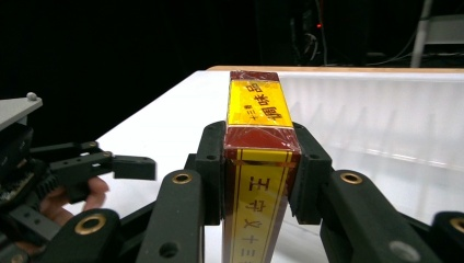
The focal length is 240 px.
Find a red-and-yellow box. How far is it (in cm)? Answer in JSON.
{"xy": [262, 146], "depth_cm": 7.9}
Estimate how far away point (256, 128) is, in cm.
8.6
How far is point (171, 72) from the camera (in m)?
1.328
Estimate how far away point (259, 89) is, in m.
0.116
